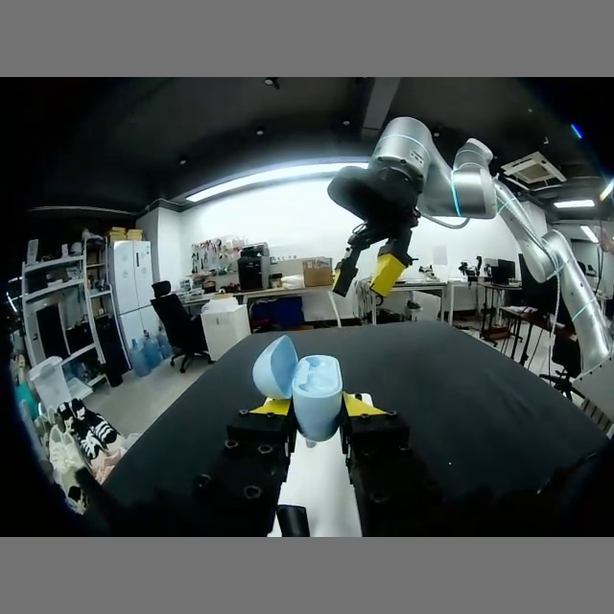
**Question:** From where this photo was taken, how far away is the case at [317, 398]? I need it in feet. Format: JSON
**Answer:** {"answer_ft": 0.3}

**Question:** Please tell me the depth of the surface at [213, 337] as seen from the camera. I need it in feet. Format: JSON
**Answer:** {"answer_ft": 6.8}

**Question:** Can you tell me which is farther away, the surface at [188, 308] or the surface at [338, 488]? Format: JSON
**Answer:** {"answer": "surface at [188, 308]"}

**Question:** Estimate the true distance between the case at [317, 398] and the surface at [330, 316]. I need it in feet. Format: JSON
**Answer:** {"answer_ft": 10.1}

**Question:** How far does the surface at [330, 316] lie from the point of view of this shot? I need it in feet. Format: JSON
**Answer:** {"answer_ft": 10.4}

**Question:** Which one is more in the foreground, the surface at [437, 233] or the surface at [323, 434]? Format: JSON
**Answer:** {"answer": "surface at [323, 434]"}

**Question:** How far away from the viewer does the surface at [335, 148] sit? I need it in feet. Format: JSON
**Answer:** {"answer_ft": 7.0}

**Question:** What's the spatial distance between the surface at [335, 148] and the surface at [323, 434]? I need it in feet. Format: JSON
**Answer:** {"answer_ft": 10.6}

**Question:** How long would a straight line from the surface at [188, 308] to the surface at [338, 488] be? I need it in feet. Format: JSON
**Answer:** {"answer_ft": 12.3}

